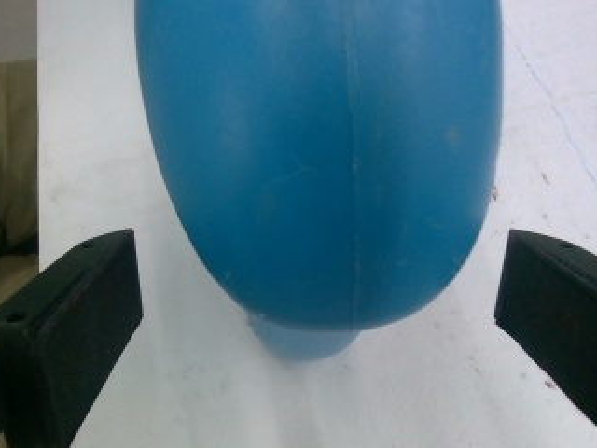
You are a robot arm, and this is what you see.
<question>Which is nearer to the camera, would you say: the bottle at pixel x=323, y=140 or pixel x=47, y=245? Answer in a sentence.</question>
<answer>That's the bottle at pixel x=323, y=140.</answer>
<question>From where this photo was taken, how far away is pixel x=293, y=383? Tell me briefly.</question>
<answer>Looks like 18.8 centimetres.</answer>
<question>How far is pixel x=297, y=325 from where the picture was taken? Tell me briefly.</question>
<answer>Depth: 5.8 centimetres.</answer>
<question>Find the distance between pixel x=252, y=344 and the camera. Tell me briefly.</question>
<answer>19.4 centimetres from the camera.</answer>
